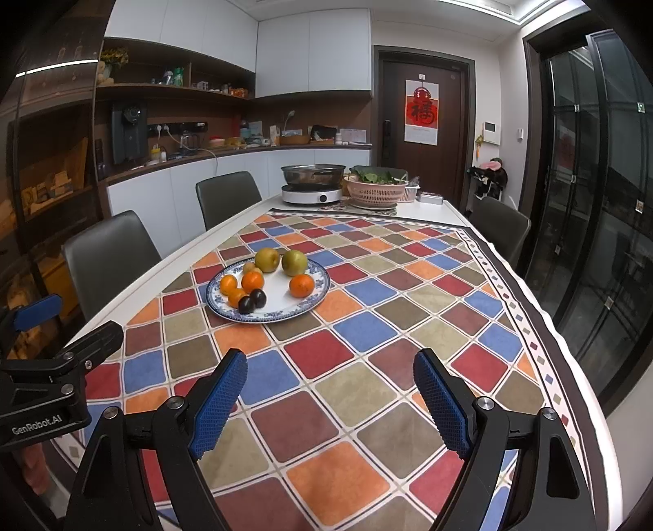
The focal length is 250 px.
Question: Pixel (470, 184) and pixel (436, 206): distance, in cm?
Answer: 141.0 cm

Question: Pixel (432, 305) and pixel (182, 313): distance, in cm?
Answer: 42.2 cm

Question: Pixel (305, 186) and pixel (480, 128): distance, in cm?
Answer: 201.6 cm

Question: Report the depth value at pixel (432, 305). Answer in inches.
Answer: 15.7 in

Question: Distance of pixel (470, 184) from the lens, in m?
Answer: 2.023 m

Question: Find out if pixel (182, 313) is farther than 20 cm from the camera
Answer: yes

